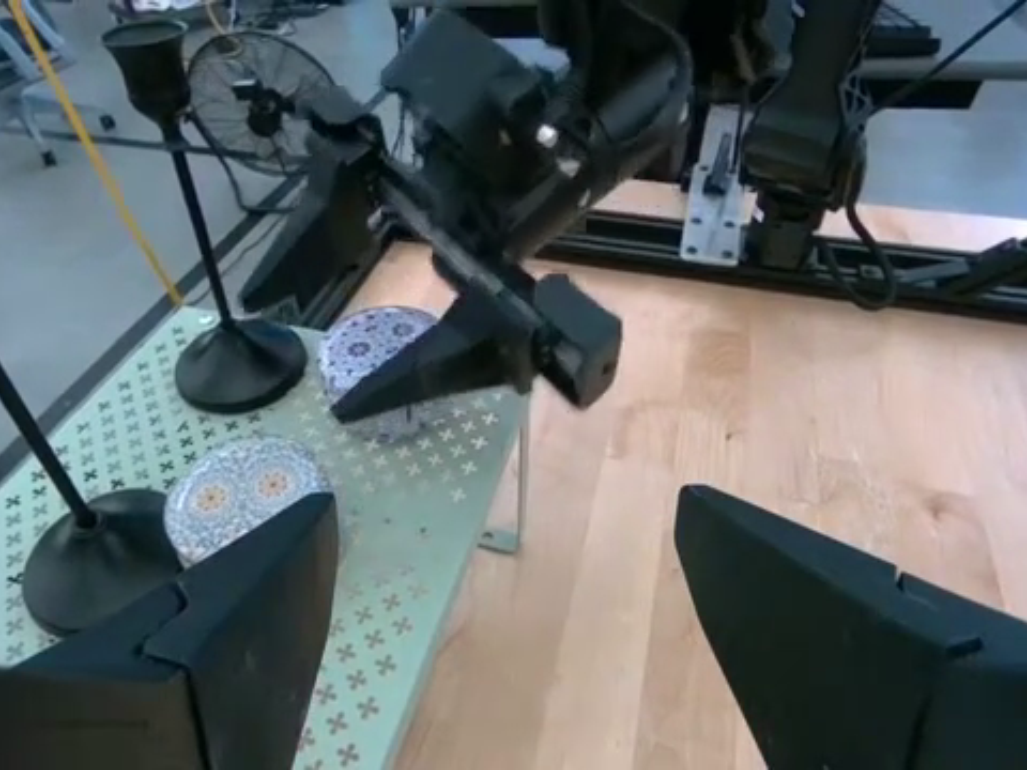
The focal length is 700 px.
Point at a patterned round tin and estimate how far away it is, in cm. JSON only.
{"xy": [257, 471], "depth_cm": 26.9}
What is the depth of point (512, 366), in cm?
26.7
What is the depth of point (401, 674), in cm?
24.3
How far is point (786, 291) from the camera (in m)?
0.61
